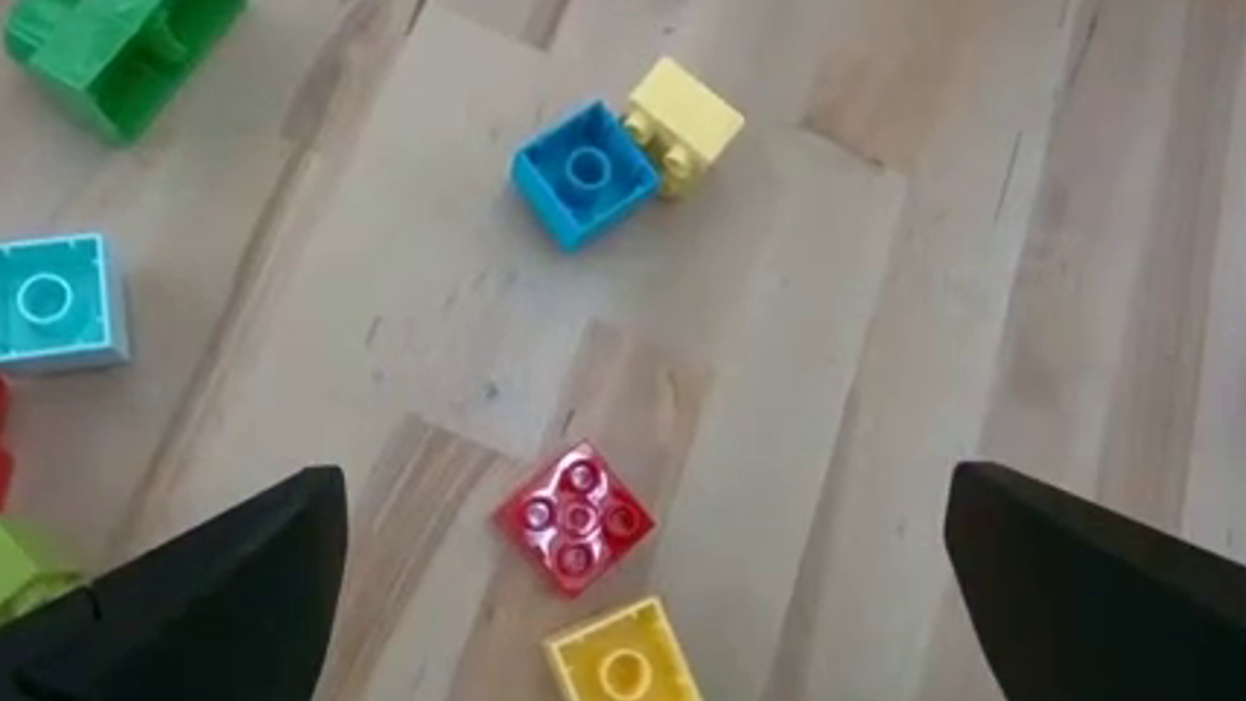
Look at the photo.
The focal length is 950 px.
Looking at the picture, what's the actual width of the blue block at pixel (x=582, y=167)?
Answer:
35 mm
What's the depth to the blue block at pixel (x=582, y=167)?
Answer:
287 mm
